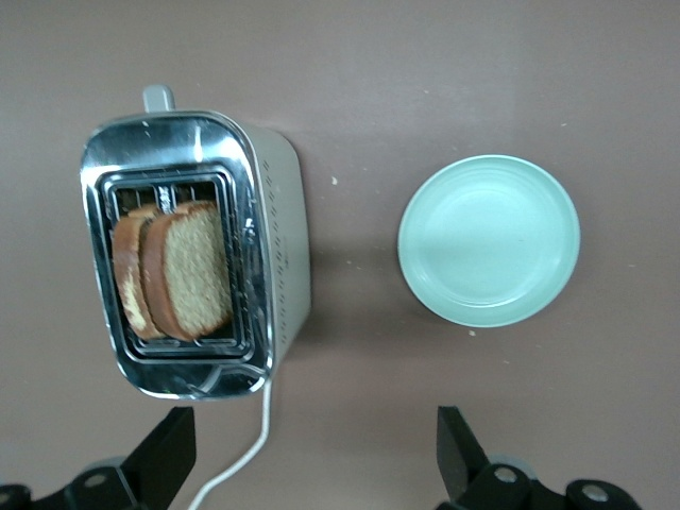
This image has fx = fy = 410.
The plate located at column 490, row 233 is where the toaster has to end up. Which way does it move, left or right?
Right.
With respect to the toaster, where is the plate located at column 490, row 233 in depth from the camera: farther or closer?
Farther.
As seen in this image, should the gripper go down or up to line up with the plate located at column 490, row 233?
Up.
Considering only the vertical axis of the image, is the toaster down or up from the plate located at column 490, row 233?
Up.
